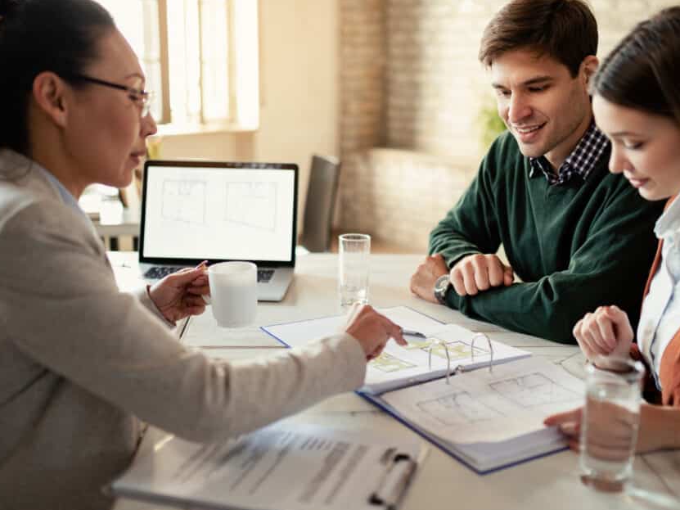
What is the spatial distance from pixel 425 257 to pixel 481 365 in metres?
0.70

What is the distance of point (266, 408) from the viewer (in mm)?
1037

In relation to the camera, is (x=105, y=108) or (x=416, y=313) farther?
(x=416, y=313)

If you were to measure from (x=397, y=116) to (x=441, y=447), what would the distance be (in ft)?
17.6

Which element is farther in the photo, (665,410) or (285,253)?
(285,253)

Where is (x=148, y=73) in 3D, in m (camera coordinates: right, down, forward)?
(-1.25, -1.19, 5.31)

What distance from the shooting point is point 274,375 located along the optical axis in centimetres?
106

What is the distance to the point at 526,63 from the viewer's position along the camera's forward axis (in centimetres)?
177

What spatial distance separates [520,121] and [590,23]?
0.27 metres

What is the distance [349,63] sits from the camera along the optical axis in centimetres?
614

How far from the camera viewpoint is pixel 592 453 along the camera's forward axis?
3.33 feet

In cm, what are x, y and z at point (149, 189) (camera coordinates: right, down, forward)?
(-49, -17, 211)

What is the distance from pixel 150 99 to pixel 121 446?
0.54 meters

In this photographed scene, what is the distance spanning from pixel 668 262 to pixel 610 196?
372 mm

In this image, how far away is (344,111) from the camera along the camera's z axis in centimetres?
622

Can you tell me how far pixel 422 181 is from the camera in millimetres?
5782

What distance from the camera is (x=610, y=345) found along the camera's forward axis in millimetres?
1367

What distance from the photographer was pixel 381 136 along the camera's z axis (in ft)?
21.1

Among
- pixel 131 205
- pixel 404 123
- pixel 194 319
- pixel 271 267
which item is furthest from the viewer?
pixel 404 123

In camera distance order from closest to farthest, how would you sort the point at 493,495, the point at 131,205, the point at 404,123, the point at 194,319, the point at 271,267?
1. the point at 493,495
2. the point at 194,319
3. the point at 271,267
4. the point at 131,205
5. the point at 404,123

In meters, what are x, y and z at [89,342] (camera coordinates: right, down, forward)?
(-0.29, 0.10, 0.96)

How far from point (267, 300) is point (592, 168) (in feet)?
2.57

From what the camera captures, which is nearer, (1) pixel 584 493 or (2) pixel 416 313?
(1) pixel 584 493
